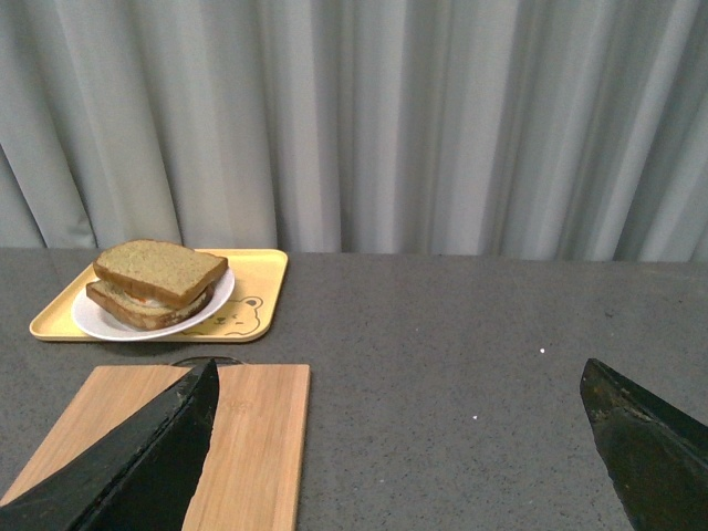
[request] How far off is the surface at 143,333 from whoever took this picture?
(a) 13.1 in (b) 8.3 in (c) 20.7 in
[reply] (c) 20.7 in
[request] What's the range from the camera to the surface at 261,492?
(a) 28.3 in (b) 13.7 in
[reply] (b) 13.7 in
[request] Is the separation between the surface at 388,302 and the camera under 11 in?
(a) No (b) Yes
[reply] (a) No
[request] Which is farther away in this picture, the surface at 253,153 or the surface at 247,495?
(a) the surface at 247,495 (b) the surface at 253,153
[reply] (b) the surface at 253,153
